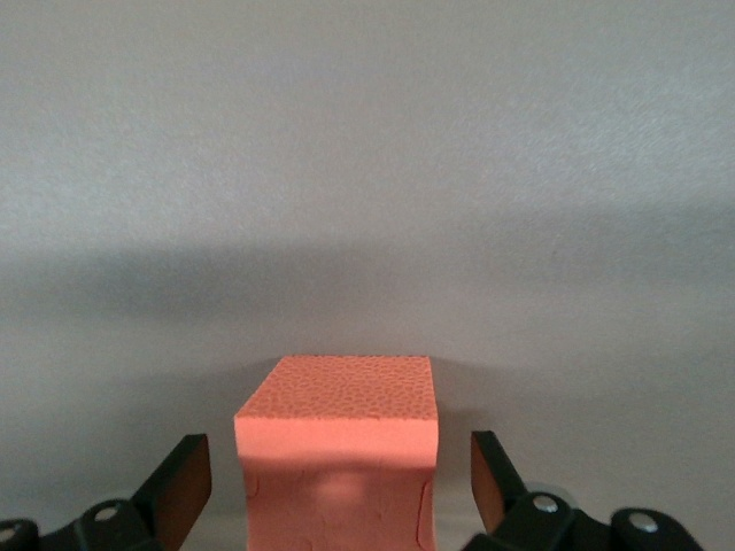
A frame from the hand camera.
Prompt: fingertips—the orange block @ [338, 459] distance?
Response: It's 0.035 metres.

